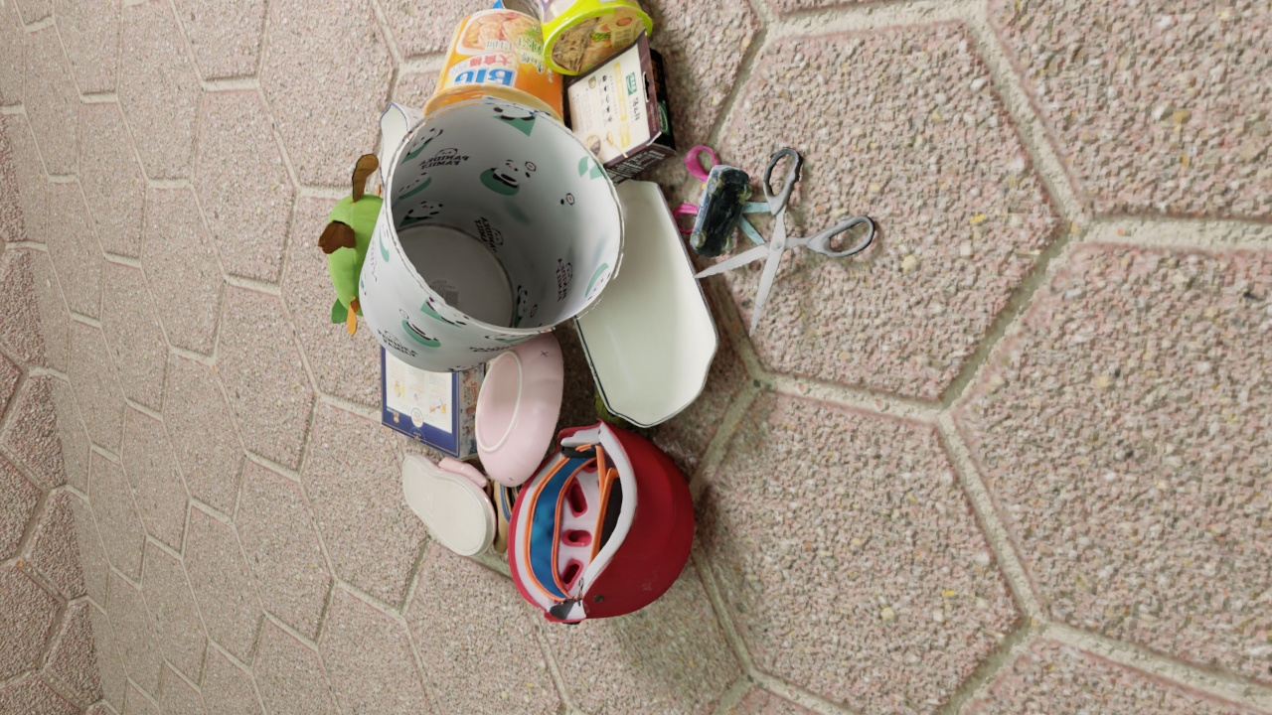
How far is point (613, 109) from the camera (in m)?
0.89
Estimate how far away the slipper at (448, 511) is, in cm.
124.5
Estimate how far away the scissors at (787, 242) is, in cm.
83.4
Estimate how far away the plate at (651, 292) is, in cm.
94.0
